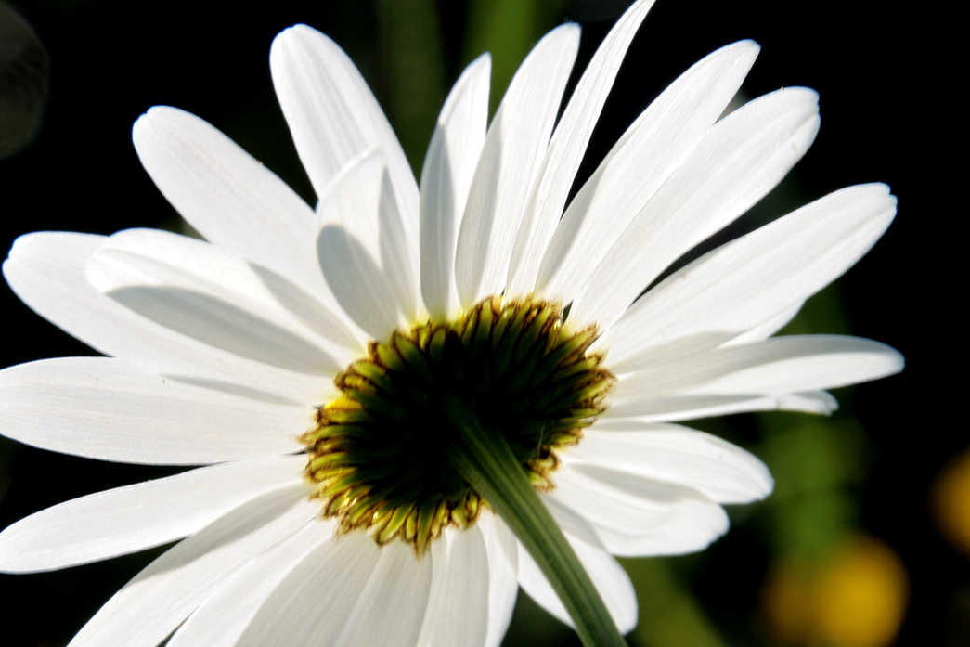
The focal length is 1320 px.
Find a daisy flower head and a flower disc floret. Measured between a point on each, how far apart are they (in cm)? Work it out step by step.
Daisy flower head: pixel (388, 377), depth ≈ 7.3 cm
Flower disc floret: pixel (420, 401), depth ≈ 7.3 cm
Gap in the image plane ≈ 0.2 cm
Depth gap = 7.3 − 7.3 = 0.0 cm
Total distance = √(gap in the image plane² + depth gap²) = √(0.2² + 0.0²) = 0.2 cm
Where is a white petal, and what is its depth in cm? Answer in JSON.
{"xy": [130, 415], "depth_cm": 6.6}
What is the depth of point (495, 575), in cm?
7.8
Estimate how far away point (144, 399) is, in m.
0.066
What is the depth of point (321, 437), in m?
0.074
